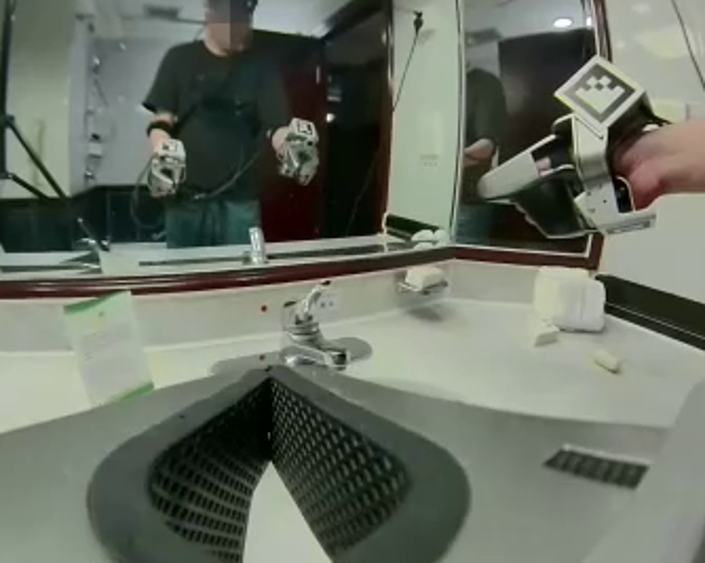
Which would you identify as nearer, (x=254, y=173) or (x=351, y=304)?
(x=351, y=304)

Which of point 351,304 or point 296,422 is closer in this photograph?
point 296,422

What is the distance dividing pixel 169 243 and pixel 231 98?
603 millimetres

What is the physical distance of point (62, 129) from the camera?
1.078 m

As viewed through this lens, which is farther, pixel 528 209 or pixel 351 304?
pixel 351 304

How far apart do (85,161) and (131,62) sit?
78.8cm

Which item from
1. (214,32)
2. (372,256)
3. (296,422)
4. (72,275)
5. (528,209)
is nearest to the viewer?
(296,422)

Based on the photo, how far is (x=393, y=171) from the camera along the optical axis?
1313 millimetres

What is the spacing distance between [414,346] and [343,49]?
1808 millimetres

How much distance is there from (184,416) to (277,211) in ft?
6.198

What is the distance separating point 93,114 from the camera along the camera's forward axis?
1462mm

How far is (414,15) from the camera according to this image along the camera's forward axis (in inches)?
39.15

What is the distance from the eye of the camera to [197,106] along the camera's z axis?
0.889 m

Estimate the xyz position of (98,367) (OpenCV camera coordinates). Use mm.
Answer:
(-298, 124, 314)

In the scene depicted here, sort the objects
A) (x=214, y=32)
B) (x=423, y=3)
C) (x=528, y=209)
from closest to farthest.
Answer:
(x=528, y=209) < (x=214, y=32) < (x=423, y=3)

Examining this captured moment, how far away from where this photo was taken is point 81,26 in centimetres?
93.8

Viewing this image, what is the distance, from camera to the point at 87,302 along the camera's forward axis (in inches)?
12.02

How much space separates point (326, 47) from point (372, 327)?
6.078ft

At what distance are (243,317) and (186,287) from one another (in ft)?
0.380

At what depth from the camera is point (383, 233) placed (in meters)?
1.443

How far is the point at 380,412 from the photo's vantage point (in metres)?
0.090

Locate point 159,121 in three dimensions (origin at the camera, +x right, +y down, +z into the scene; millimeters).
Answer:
(-632, -527, 837)

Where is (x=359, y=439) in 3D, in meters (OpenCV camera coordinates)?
(0.003, 0.040, 0.081)
